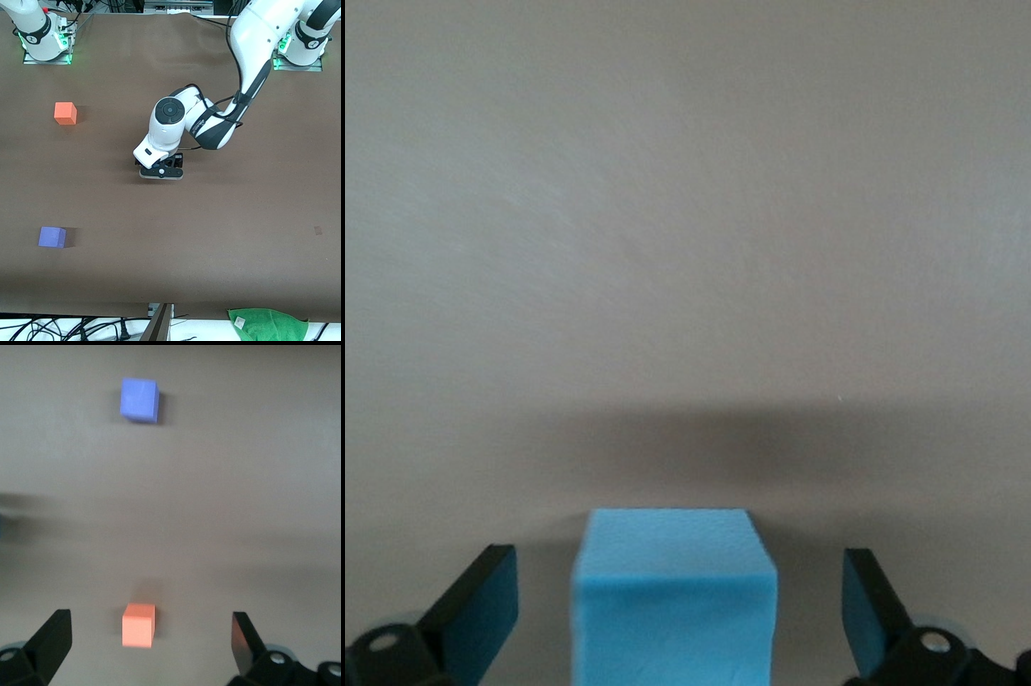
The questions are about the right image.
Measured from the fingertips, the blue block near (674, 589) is 2.1 centimeters away.
